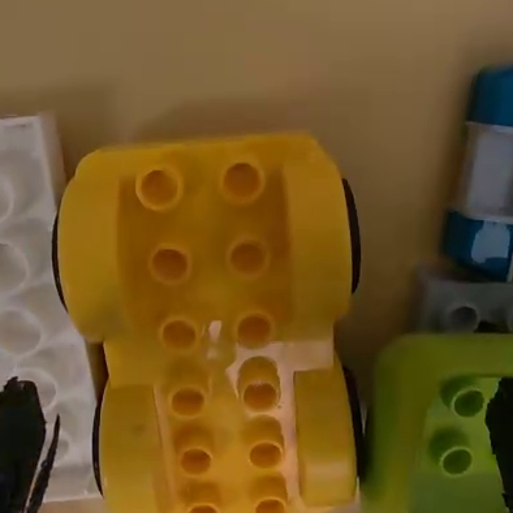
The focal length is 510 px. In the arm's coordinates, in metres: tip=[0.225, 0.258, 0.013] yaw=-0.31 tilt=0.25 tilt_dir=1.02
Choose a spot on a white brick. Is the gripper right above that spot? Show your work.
White brick: at (5, 298)
Spot straight below the gripper: (255, 367)
Gap right in the picture ~ -0.055 m
Gap up in the picture ~ 0.014 m
Picture right, in the arm's axes = (cos(yaw), sin(yaw)) = (cos(-0.31), sin(-0.31)) = (0.952, -0.305)
Picture up, in the arm's axes = (-sin(yaw), cos(yaw)) = (0.305, 0.952)
Move = gap right * picture right + gap up * picture up = -0.055 * (0.952, -0.305) + 0.014 * (0.305, 0.952) = (-0.048, 0.030) m
Goal = tip + move = (0.225, 0.258) + (-0.048, 0.030) = (0.177, 0.288) m
Distance to move = sqrt((-0.048)**2 + 0.030**2) = 0.057 m
Lined up (within 0.02 m)? 0.057 >= 0.02, so no
